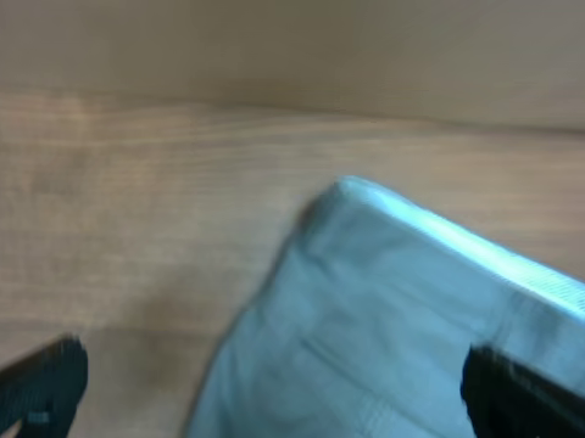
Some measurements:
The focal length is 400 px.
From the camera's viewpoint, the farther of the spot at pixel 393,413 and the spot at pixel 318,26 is the spot at pixel 393,413.
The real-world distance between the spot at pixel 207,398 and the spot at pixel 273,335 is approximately five centimetres.
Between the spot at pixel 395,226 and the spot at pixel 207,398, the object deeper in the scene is the spot at pixel 395,226.
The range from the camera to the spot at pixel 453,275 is twenty-seven centimetres.
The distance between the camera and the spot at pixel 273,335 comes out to twenty-five centimetres.
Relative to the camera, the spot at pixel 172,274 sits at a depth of twenty-six centimetres.
